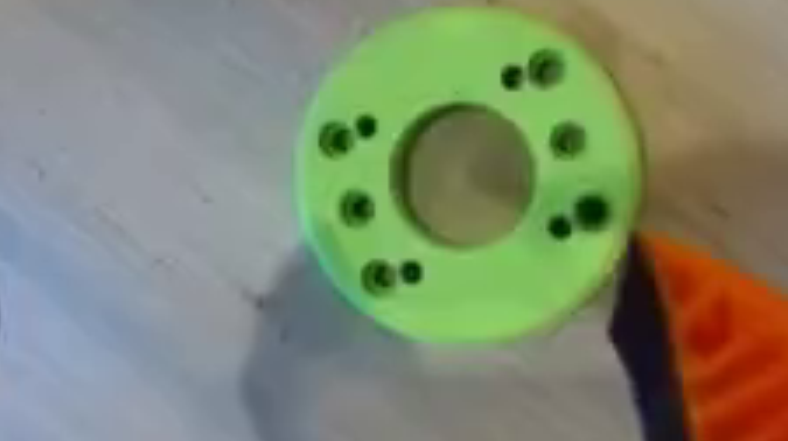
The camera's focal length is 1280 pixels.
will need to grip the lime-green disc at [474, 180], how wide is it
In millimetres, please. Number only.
87
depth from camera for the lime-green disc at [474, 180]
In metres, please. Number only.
0.34
